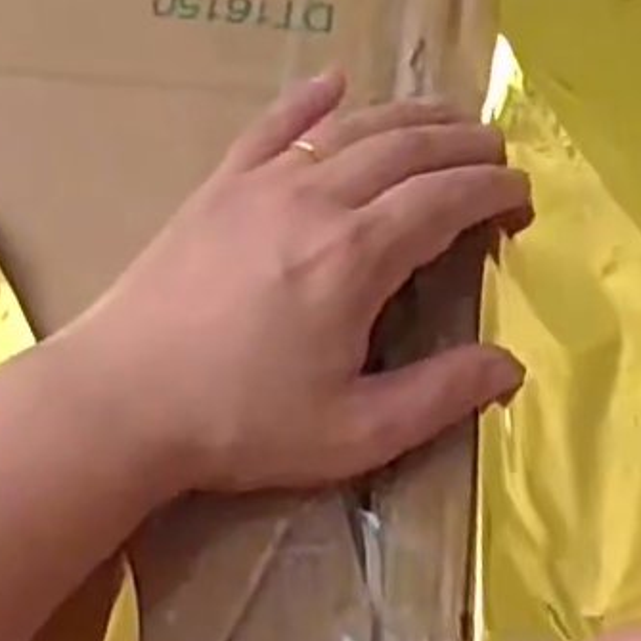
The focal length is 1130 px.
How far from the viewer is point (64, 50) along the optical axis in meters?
0.395

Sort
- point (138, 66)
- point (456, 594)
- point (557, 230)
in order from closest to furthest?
point (456, 594)
point (557, 230)
point (138, 66)

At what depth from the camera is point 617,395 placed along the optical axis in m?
0.331

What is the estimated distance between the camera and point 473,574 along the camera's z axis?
31.5 centimetres

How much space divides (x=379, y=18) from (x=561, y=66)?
0.221 ft

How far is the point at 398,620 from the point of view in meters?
0.314

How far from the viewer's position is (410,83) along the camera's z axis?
1.254 feet

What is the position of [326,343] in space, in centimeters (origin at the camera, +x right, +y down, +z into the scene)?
(0.2, 0.6, 29.7)

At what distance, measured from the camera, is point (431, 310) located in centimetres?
34.5

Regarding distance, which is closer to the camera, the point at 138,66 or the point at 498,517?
the point at 498,517

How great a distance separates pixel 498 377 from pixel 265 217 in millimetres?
83

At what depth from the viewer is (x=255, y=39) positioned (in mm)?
395

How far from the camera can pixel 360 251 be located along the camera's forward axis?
297 mm

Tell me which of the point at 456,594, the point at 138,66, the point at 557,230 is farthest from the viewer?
the point at 138,66

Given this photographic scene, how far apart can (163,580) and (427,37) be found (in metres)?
0.201

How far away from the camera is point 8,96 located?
38.8 cm

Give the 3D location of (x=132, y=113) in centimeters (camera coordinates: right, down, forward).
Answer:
(-6.3, -7.0, 38.3)

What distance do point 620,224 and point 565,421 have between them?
0.068 m

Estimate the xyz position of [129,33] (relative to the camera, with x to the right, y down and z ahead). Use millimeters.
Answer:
(-67, -100, 397)

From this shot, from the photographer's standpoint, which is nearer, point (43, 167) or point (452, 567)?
point (452, 567)

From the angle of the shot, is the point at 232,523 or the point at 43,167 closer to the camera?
the point at 232,523

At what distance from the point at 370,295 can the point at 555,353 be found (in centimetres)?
7.1

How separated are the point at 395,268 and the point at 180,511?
0.094 m
